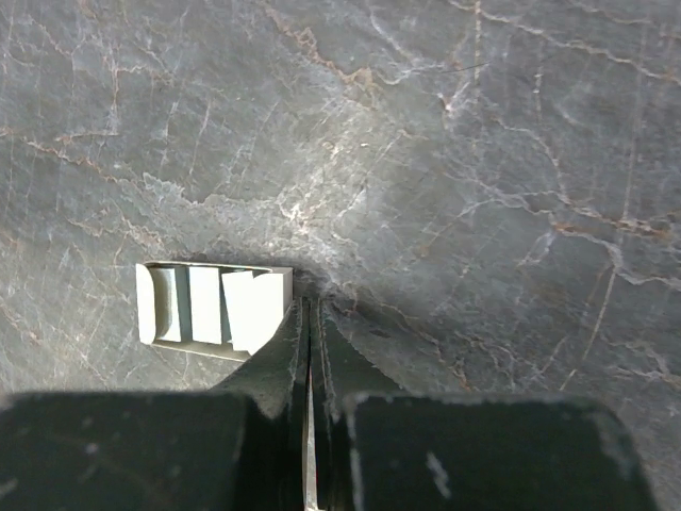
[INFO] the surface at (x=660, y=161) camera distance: 0.12 metres
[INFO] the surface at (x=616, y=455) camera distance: 0.03 metres
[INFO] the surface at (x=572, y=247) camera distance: 0.12 metres
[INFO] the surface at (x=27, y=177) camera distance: 0.20 metres
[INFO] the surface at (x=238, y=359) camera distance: 0.16 metres
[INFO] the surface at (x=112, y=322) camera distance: 0.19 metres
